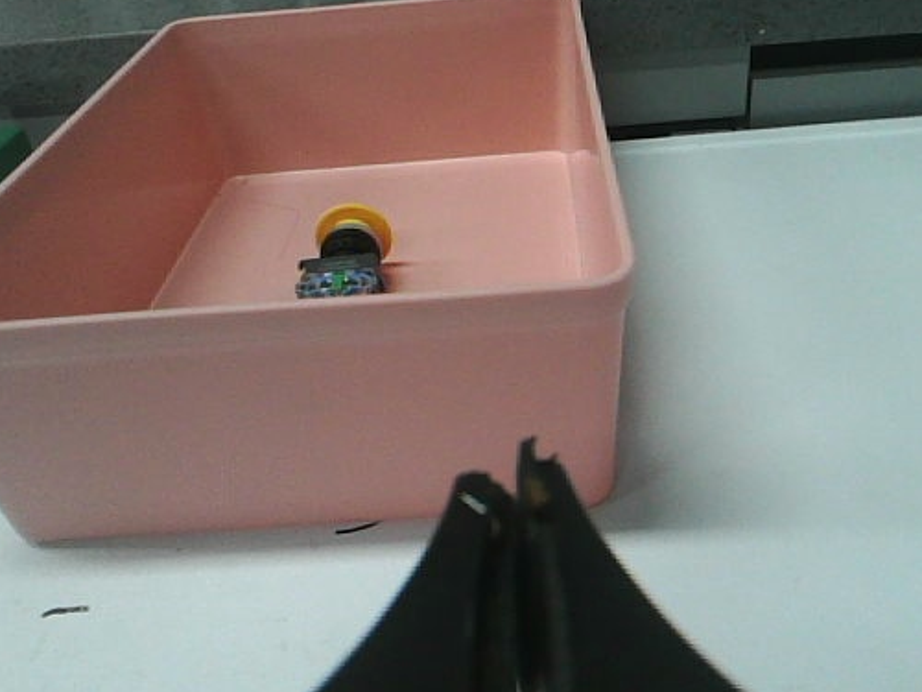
Question: Operator check: the button at (343, 257) left or right of TCP?
Answer: Left

Question: What's the along-axis gap between the gripper tips and the button at (343, 257)?
Answer: About 302mm

